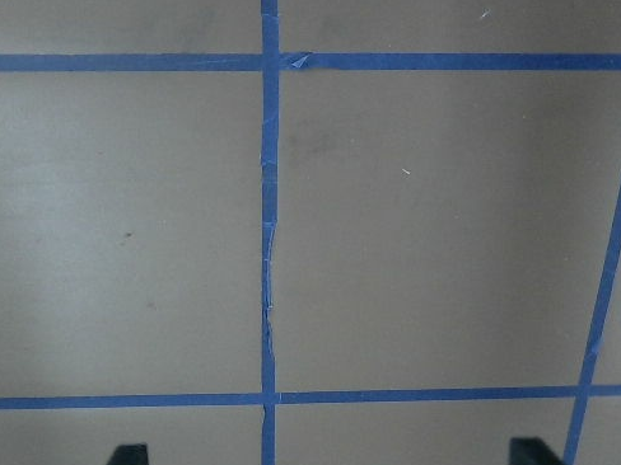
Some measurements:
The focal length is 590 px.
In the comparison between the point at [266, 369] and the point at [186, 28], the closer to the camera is the point at [186, 28].
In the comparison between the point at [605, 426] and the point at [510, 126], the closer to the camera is the point at [510, 126].
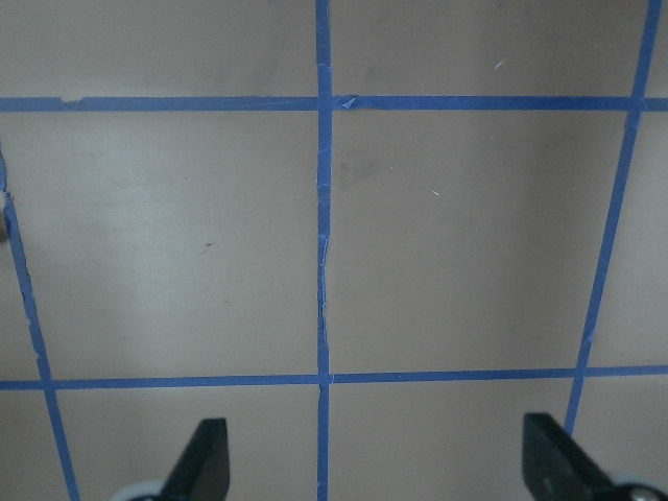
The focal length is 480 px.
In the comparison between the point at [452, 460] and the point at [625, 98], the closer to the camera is the point at [625, 98].
